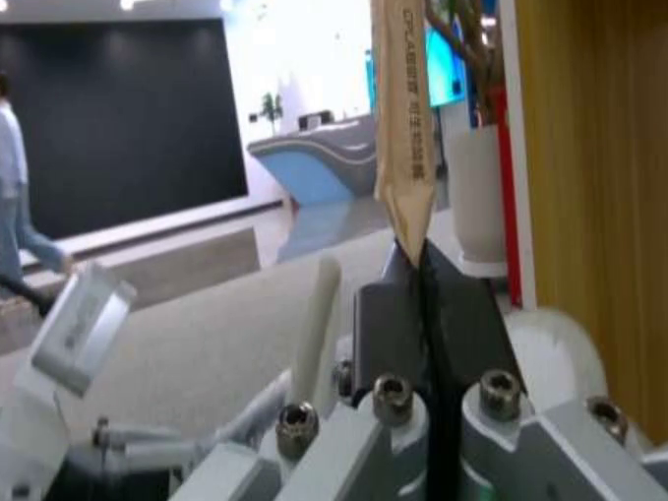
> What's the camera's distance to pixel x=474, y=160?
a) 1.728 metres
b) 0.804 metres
a
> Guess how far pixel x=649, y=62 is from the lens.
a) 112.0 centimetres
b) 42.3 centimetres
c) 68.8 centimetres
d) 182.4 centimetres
c
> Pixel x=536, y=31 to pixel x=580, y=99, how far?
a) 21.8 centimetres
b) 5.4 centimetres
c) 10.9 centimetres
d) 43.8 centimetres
c
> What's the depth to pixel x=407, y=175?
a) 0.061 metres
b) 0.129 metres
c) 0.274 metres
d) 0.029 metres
b
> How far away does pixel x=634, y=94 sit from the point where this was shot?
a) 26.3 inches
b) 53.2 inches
a
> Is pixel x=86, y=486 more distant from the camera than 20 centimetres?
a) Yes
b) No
a
